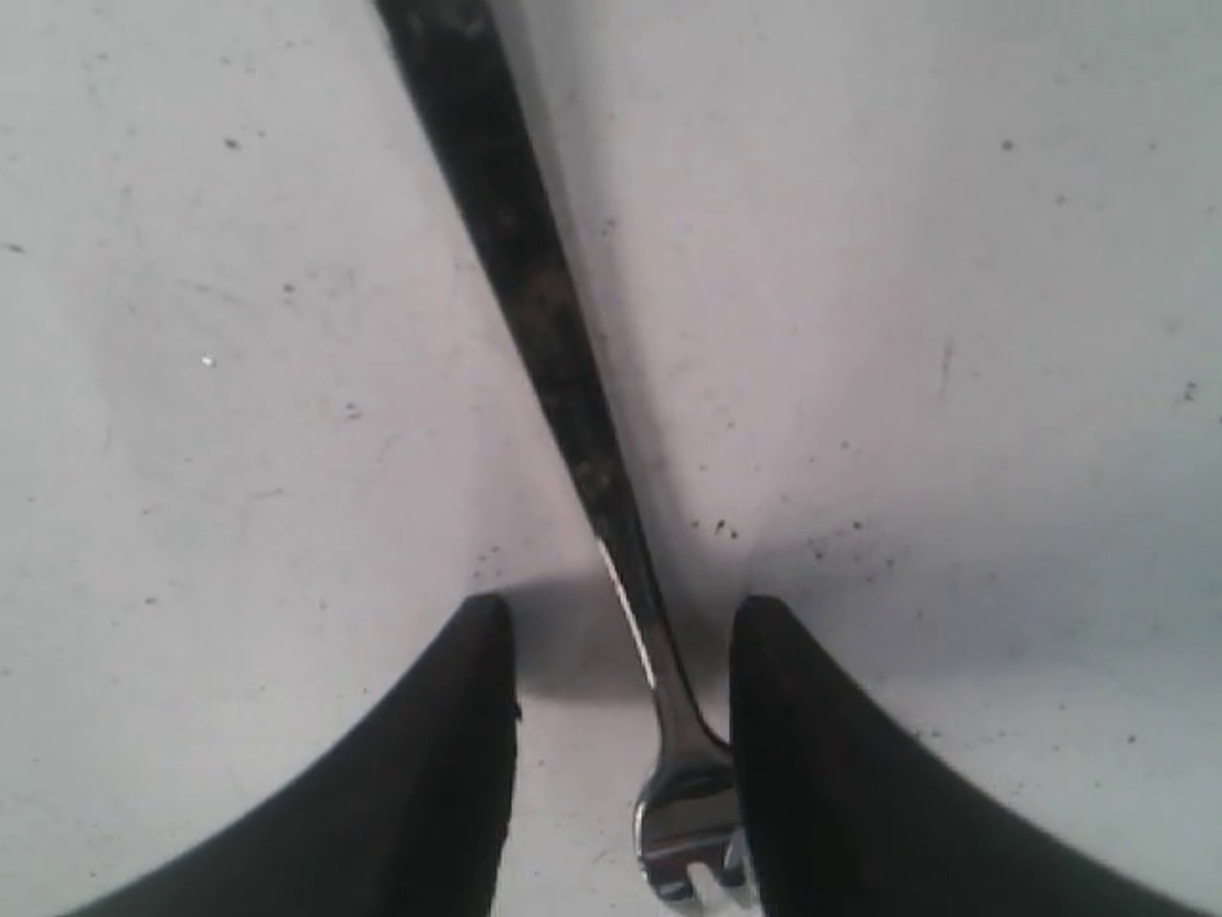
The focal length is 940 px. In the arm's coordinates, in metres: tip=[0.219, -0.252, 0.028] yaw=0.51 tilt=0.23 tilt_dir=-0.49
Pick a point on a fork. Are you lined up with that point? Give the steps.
Fork: pixel (447, 42)
Where the gripper would land: (618, 645)
Offset right in the image ~ -0.016 m
Offset up in the image ~ 0.074 m
Image right, in the arm's axes = (cos(yaw), sin(yaw)) = (cos(0.51), sin(0.51)) = (0.873, 0.488)
Image up, in the arm's axes = (-sin(yaw), cos(yaw)) = (-0.488, 0.873)
Move = offset right * image right + offset up * image up = -0.016 * (0.873, 0.488) + 0.074 * (-0.488, 0.873) = (-0.050, 0.057) m
Goal = tip + move = (0.219, -0.252) + (-0.050, 0.057) = (0.169, -0.195) m
Length of the move = sqrt((-0.050)**2 + 0.057**2) = 0.076 m
Lined up (within 0.02 m)? 0.076 >= 0.02, so no
